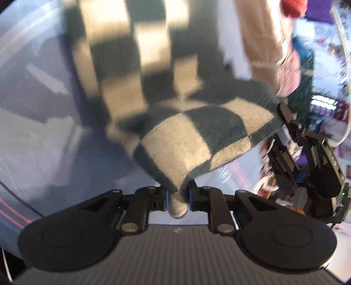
I'd like to know which is nearer the camera: point (x=49, y=68) or point (x=57, y=181).

point (x=49, y=68)

Would the blue striped cloth at (x=55, y=136) be more than 20 centimetres from the camera in this shot?

nope

Can you tell me which is farther away, point (x=269, y=217) or point (x=51, y=126)?

point (x=51, y=126)

For this image, determine the depth of point (x=43, y=136). Report lengths in centimeters.

~11.8 centimetres

what's the real distance the blue striped cloth at (x=55, y=136) to point (x=43, y=136)
Report lengths in centimeters.

~1.3 centimetres

Is point (x=52, y=58) at less than 6 centimetres from the camera?

nope

Could you estimate how far point (x=37, y=124) is from the camera (centimeters)?

~11.0 centimetres

